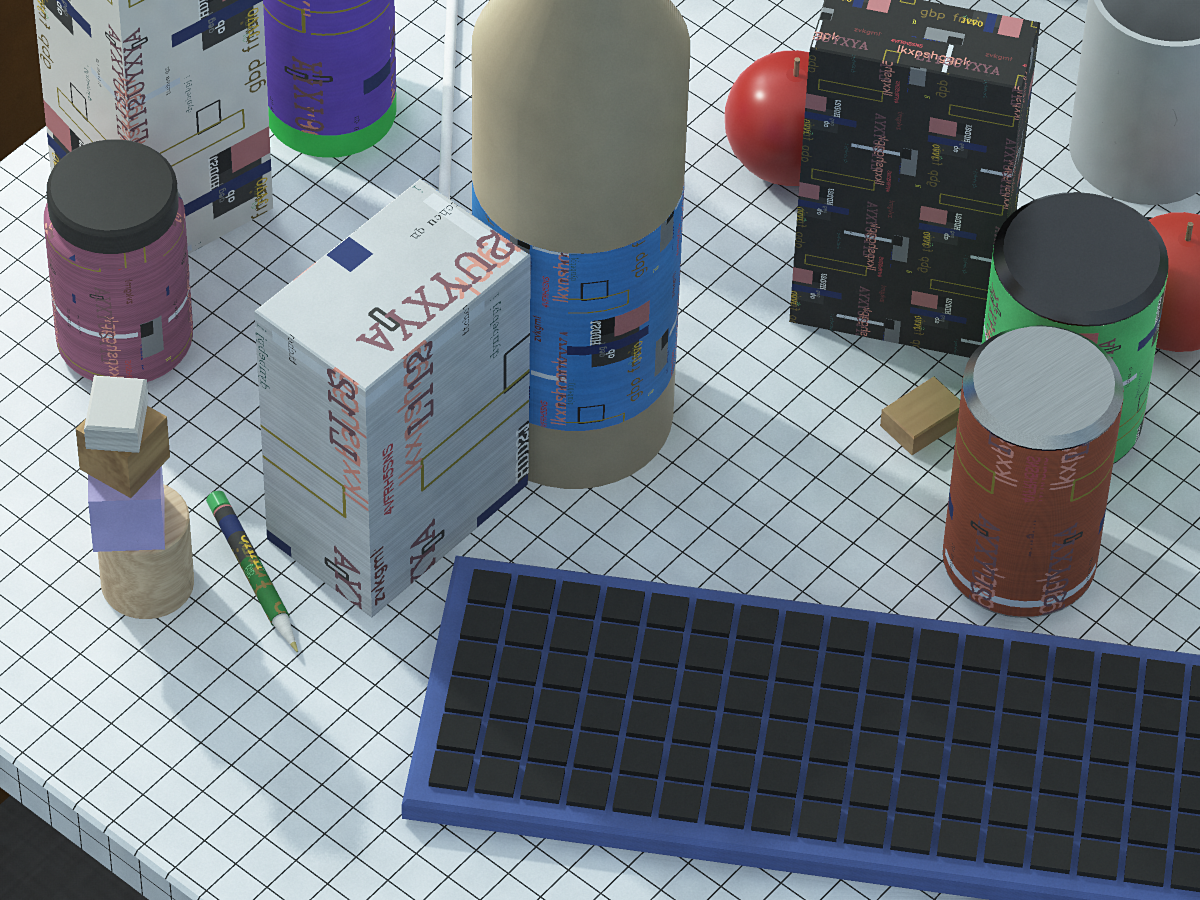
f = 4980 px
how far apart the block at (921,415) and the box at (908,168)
around 0.4 feet
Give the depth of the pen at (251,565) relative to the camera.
around 6.9 feet
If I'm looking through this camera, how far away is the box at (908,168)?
around 6.9 feet
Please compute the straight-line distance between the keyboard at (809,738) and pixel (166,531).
around 0.9 feet
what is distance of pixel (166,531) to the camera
around 6.8 feet
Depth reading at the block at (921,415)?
around 7.1 feet
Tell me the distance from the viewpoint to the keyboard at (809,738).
around 6.7 feet
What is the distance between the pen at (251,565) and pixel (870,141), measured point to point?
around 1.0 feet
